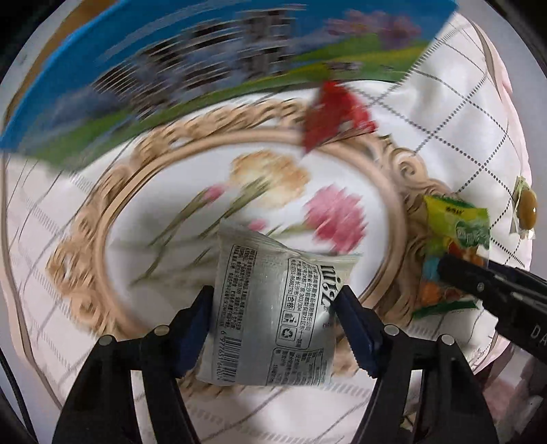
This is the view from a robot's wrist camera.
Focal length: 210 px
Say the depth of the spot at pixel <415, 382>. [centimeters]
9.8 centimetres
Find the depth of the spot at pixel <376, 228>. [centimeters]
14.2 centimetres
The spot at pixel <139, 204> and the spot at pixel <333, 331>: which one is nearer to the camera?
the spot at pixel <333, 331>
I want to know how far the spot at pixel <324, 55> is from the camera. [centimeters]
9.8 centimetres
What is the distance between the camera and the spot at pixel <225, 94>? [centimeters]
12.6 centimetres
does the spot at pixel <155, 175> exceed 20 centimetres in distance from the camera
no
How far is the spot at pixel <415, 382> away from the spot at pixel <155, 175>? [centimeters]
25.8 centimetres
